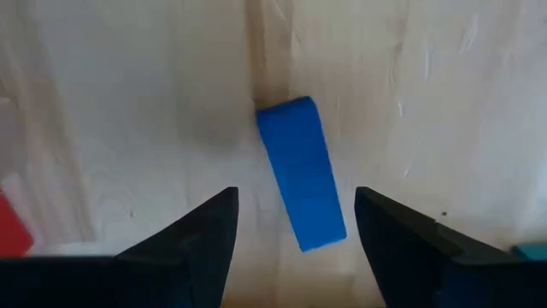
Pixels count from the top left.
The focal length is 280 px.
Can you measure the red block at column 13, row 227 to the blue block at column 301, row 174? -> The actual distance between the red block at column 13, row 227 and the blue block at column 301, row 174 is close to 136 mm.
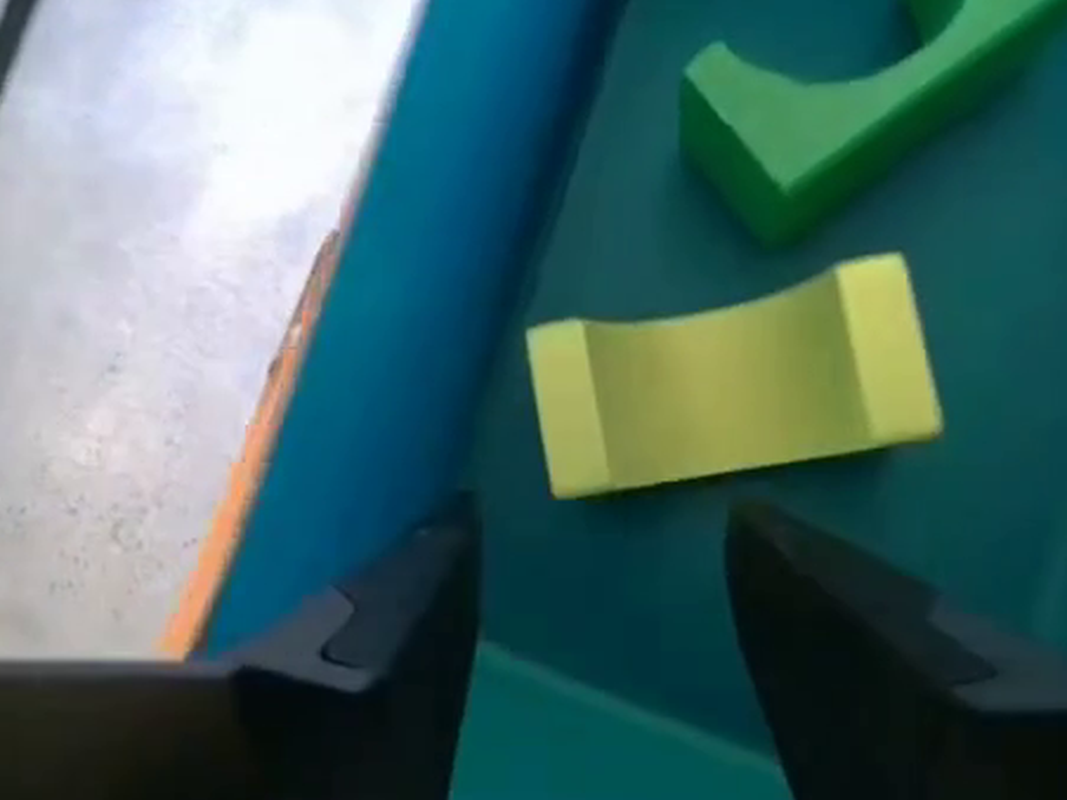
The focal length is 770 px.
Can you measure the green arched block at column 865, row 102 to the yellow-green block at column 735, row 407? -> The actual distance between the green arched block at column 865, row 102 and the yellow-green block at column 735, row 407 is close to 52 mm.
